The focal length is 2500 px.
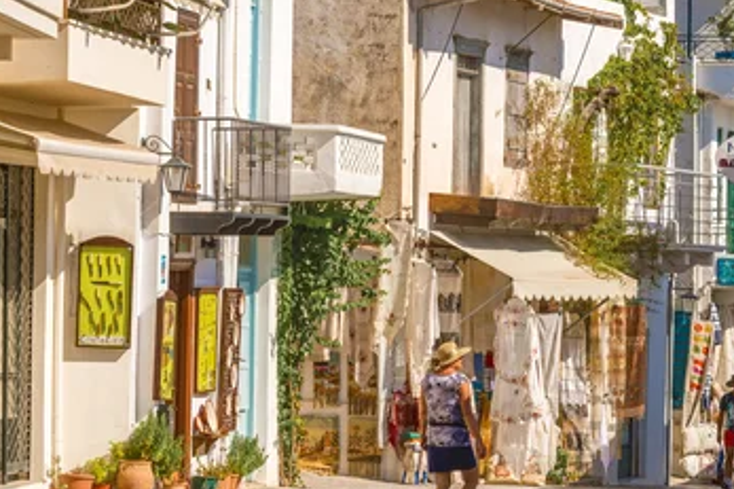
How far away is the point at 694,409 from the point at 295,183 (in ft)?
59.3

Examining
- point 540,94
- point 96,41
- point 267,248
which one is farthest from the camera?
point 540,94

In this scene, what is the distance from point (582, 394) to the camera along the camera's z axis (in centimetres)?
3761

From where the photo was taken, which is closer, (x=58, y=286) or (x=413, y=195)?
(x=58, y=286)

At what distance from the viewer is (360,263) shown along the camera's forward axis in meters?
32.9

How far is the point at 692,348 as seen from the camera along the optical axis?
46512mm

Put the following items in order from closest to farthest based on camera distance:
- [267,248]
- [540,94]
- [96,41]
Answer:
[96,41], [267,248], [540,94]

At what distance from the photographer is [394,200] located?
3427 centimetres

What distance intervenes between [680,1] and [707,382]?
8306 mm

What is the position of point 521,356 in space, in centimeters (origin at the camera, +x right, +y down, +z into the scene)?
(213, 155, 3440)

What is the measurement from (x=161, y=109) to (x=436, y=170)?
9870 millimetres

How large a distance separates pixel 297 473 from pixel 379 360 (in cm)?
266

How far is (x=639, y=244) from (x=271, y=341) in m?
11.2

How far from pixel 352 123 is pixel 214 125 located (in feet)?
22.1

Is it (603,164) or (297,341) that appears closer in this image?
(297,341)

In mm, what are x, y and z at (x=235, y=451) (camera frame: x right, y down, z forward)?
(-1473, 2328, 28064)

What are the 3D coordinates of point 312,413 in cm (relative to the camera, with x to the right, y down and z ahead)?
(-74, 228, 3366)

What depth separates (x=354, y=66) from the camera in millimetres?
34656

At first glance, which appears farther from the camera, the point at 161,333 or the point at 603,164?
the point at 603,164

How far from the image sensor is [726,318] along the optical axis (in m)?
51.7

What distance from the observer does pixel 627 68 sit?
1636 inches

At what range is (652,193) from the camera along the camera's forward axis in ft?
137

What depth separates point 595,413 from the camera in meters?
37.7
